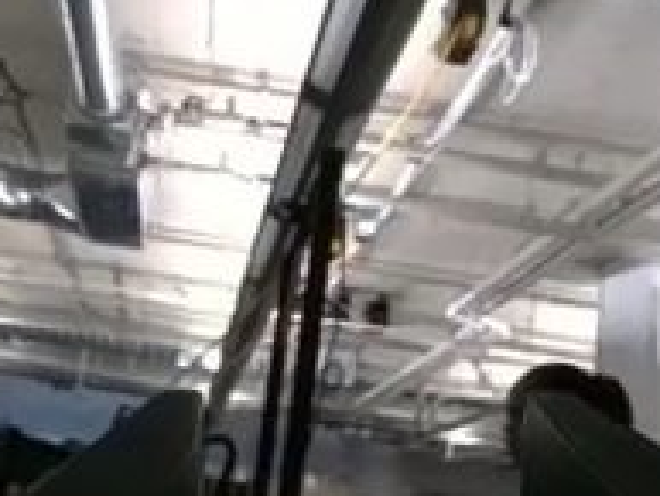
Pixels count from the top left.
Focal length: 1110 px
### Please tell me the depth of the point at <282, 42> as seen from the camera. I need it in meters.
3.76

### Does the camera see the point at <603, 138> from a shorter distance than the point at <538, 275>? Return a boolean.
True

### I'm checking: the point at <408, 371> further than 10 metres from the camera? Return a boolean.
False

